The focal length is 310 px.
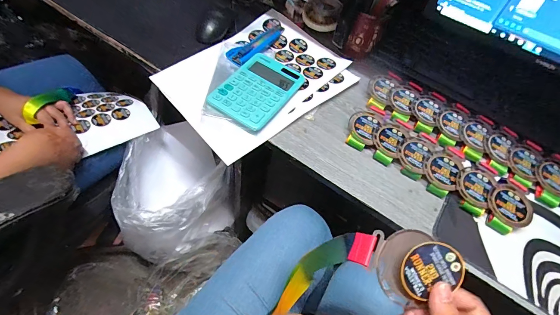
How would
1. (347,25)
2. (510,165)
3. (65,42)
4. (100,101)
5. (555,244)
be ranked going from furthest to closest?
(65,42)
(100,101)
(347,25)
(510,165)
(555,244)

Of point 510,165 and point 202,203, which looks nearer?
point 510,165

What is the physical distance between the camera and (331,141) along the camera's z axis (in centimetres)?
49.5

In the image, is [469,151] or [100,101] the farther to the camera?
[100,101]

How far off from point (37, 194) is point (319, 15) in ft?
1.915

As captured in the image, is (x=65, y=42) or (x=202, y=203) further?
(x=65, y=42)

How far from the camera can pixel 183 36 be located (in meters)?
0.634

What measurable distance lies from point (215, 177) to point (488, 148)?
1.625 feet

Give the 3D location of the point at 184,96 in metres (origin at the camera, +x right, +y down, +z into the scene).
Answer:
(-0.154, -0.098, 0.499)

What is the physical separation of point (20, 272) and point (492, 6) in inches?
37.03

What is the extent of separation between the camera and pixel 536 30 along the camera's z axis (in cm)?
51.0

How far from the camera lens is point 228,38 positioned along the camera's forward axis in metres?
0.595

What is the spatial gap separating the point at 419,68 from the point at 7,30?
43.87 inches

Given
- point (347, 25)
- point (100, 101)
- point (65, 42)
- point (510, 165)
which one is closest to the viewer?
point (510, 165)

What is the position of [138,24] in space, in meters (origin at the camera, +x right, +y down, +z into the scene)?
(-0.275, -0.259, 0.602)

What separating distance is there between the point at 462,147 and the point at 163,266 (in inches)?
26.00

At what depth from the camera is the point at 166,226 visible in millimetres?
617

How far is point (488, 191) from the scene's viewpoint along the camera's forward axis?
44.1cm

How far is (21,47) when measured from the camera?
97.1 centimetres

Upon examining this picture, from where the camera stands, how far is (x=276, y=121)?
19.23 inches

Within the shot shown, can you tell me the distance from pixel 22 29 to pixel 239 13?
2.411 feet

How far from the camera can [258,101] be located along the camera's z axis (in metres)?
0.491

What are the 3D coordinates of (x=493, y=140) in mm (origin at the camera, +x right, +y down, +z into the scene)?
(346, -27, 499)
